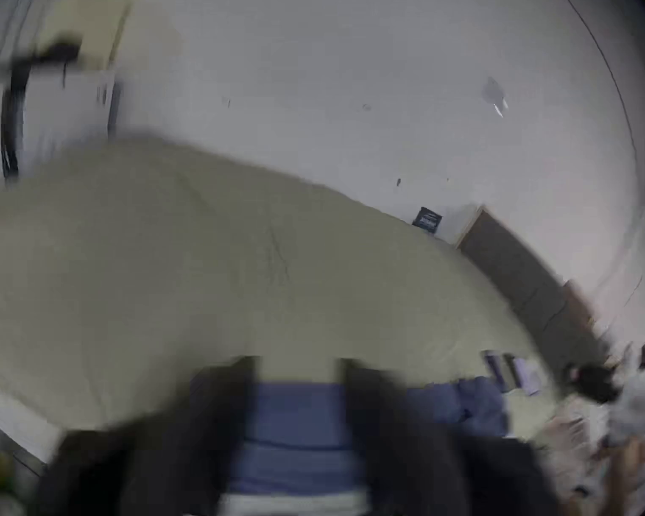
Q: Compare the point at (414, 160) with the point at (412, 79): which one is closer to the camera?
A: the point at (412, 79)
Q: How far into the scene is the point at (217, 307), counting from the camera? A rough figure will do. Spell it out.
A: thirty-three centimetres
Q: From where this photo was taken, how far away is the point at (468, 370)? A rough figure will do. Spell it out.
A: forty-nine centimetres
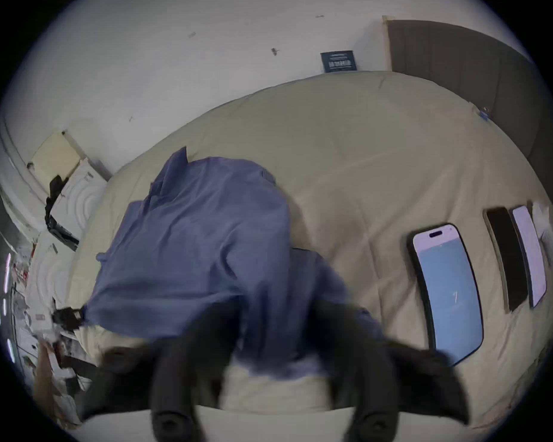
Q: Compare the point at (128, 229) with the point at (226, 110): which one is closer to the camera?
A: the point at (128, 229)
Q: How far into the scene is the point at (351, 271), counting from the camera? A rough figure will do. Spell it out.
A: fifteen centimetres
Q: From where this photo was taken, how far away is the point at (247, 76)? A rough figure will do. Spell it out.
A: sixty-seven centimetres
